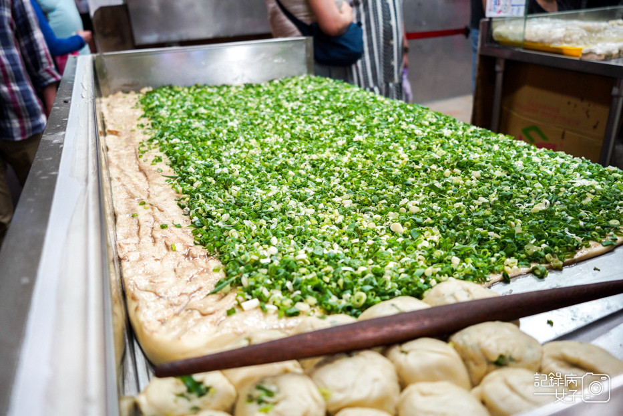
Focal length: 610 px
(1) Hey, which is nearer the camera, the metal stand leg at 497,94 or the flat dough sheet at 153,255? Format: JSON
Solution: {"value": "flat dough sheet"}
